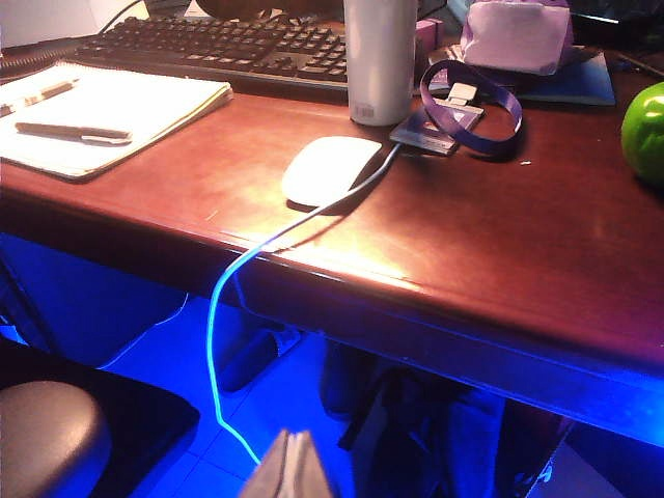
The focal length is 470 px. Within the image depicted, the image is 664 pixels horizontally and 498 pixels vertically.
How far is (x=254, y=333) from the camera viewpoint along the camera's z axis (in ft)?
4.040

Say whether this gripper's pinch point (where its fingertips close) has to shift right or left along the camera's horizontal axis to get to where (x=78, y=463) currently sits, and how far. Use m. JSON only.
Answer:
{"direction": "left", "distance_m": 0.147}

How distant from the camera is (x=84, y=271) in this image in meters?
1.069

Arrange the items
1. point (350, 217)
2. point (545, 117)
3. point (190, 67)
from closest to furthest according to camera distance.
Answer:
point (350, 217) < point (545, 117) < point (190, 67)

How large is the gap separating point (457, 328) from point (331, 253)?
9.5cm

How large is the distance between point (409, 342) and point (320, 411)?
85.5 cm

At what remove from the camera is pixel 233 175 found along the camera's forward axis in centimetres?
40.6

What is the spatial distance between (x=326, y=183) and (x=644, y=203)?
0.232 m

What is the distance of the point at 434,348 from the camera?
0.962ft

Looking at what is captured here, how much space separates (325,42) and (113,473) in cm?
53.2

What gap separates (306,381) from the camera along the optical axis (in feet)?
3.785

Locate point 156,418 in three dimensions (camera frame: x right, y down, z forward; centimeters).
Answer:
(-19.7, 17.9, 50.4)

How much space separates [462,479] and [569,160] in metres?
0.436

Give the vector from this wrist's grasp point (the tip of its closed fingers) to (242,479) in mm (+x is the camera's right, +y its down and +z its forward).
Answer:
(-190, 426, 861)

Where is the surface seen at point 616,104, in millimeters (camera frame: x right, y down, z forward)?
(280, -148, 480)

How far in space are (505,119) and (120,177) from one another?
1.194ft

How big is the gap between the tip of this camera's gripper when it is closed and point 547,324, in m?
0.203

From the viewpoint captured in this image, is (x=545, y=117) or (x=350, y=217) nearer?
(x=350, y=217)

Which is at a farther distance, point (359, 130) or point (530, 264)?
point (359, 130)

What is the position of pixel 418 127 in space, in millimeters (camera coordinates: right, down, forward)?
(74, -118, 450)

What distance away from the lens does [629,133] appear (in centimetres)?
34.9

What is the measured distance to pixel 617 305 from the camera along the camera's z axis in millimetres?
264

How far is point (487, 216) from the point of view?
0.338 metres

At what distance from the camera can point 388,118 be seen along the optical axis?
46.6 cm

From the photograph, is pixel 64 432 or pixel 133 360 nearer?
pixel 64 432

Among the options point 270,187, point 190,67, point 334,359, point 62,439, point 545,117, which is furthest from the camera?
point 334,359

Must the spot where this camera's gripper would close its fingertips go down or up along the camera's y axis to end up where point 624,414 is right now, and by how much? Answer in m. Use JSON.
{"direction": "down", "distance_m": 0.050}
